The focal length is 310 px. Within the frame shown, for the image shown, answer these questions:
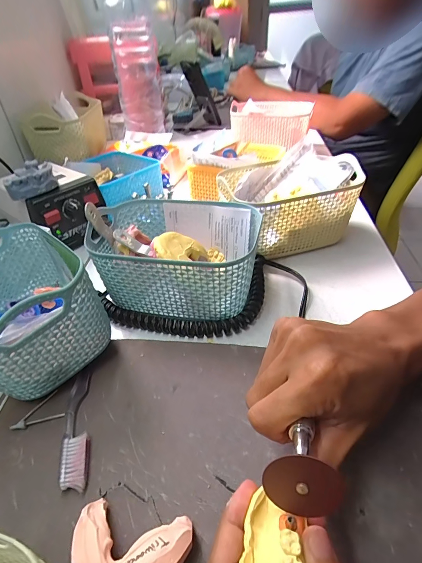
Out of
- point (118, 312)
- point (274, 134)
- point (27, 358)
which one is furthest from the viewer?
point (274, 134)

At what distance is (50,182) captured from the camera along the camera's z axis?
409 millimetres

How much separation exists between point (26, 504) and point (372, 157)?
113.3 cm

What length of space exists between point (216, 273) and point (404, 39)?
752 millimetres

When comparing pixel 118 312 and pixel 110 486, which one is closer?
pixel 110 486

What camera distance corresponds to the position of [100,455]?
0.219 metres

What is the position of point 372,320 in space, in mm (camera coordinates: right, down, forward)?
(119, 31, 235)

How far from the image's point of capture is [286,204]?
36.1 centimetres

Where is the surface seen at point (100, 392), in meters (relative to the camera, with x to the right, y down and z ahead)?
(-0.097, 0.098, 0.261)

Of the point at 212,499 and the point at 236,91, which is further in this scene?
the point at 236,91

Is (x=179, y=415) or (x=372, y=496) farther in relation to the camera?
(x=179, y=415)

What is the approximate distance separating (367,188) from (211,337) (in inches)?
36.68

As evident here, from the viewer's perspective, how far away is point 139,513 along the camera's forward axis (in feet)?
0.614

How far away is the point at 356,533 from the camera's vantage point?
0.177 meters

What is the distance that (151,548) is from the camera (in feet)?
0.501

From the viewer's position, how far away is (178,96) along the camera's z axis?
1.138 m

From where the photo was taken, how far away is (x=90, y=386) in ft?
0.870

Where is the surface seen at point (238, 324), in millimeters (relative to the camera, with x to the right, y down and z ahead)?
(27, 46, 314)

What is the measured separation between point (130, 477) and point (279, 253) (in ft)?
0.984

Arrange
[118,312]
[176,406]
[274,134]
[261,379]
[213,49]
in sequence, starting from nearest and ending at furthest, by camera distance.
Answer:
[261,379] < [176,406] < [118,312] < [274,134] < [213,49]

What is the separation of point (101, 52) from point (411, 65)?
67.5 cm

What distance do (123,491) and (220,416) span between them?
0.087 meters

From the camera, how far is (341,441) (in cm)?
16.9
